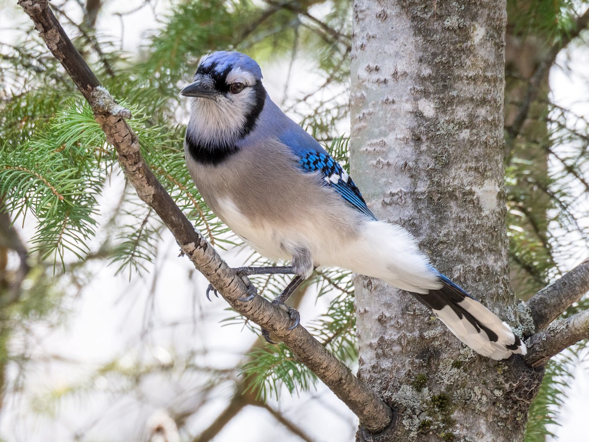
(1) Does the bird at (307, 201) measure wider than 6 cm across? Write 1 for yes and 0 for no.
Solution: 1
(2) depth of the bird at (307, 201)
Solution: It's about 57 cm away.
